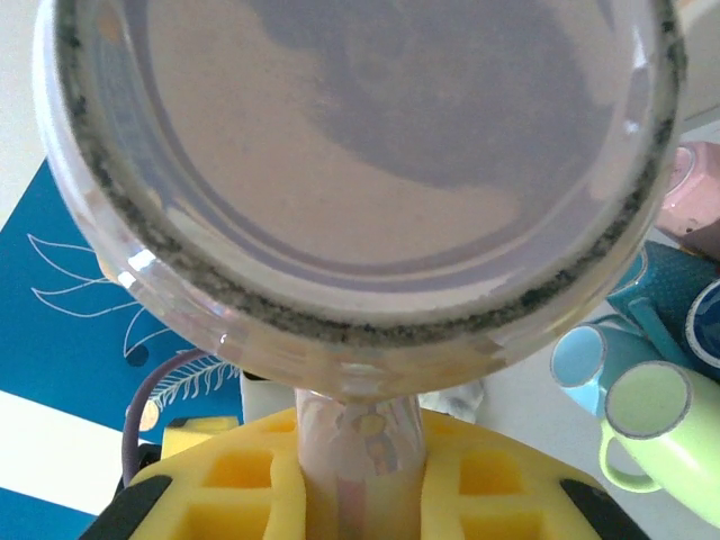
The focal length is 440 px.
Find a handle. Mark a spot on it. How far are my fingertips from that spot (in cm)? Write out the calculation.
Where the fingertips would meet: at (364, 427), depth ≈ 9.4 cm
Handle: at (358, 461), depth ≈ 6.2 cm
Ahead = object depth − fingertip depth = 6.2 − 9.4 = -3.2 cm
Right of the fingertips ≈ -0.1 cm
Down from the fingertips ≈ -0.7 cm
Distance = √(ahead² + right² + down²) = √((-3.2)² + (-0.1)² + (-0.7)²) = 3.3 cm
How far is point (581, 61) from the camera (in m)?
0.065
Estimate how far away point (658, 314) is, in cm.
34.4
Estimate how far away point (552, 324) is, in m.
0.061
